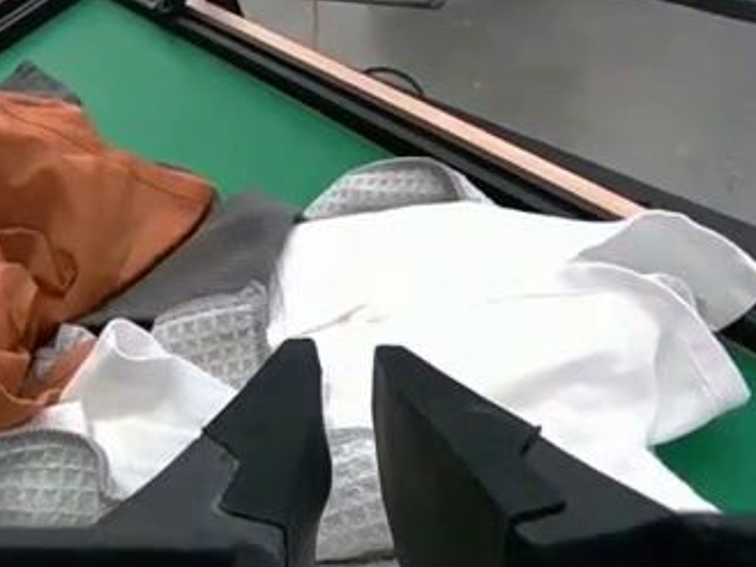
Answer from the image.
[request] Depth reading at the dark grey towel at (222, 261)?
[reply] Estimated at 14.7 inches.
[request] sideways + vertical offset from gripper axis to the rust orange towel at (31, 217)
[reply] In gripper coordinates, pointing the fingers straight at the rust orange towel at (31, 217) calls for a shift of 5.6 inches to the left and 2.7 inches down.
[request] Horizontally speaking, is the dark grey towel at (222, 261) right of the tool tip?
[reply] no
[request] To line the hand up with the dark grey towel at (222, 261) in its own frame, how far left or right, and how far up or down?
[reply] The in-plane displacement from the gripper axis to the dark grey towel at (222, 261) amounts to 1.5 inches to the left and 3.2 inches down.
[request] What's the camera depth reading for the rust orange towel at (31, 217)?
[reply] Estimated at 15.8 inches.
